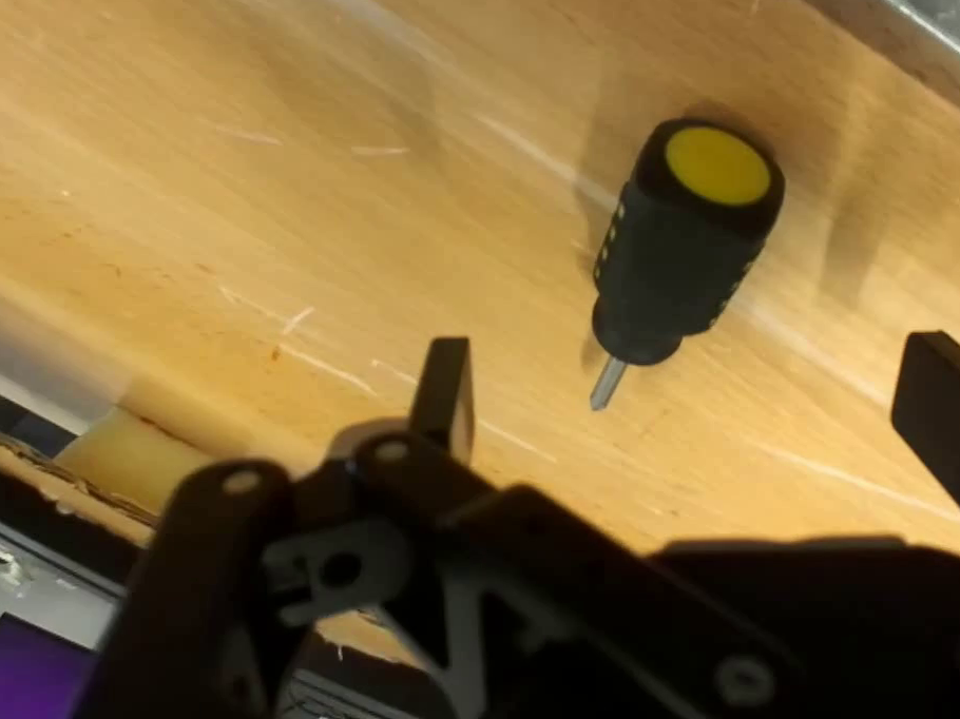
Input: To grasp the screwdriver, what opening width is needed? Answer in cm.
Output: 2.9 cm
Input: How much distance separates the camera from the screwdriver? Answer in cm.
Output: 14.9 cm
